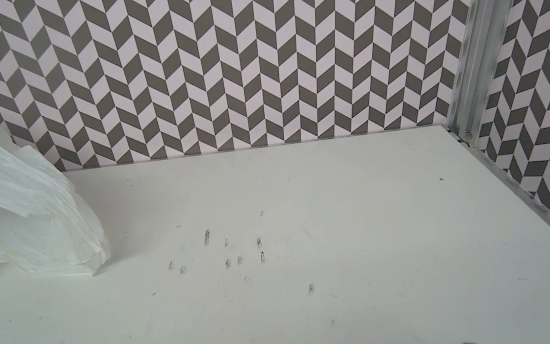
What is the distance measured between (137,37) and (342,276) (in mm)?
345

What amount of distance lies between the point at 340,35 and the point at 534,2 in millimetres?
207

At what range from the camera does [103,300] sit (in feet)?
0.865

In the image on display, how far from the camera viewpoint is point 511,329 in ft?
0.771

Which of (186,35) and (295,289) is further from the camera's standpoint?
(186,35)

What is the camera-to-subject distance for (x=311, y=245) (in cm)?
30.6

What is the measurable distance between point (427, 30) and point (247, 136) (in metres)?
0.271

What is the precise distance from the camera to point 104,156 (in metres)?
0.461

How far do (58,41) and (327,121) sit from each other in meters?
0.362

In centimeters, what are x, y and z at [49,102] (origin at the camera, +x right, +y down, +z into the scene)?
(-29.6, -8.5, 41.6)

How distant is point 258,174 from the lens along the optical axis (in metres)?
0.396

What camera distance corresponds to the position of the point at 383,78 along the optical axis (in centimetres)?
47.8

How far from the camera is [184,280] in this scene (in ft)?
0.915

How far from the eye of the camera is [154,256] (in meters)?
0.303

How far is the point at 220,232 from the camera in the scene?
32.5 centimetres

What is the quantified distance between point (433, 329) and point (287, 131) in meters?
0.307

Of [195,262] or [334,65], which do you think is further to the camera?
[334,65]

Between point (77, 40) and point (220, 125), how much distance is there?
0.666ft

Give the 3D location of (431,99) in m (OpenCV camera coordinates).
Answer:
(0.222, -0.098, 0.502)

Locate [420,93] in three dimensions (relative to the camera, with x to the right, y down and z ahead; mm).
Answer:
(205, -105, 496)

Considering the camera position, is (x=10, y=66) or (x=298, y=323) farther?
(x=10, y=66)
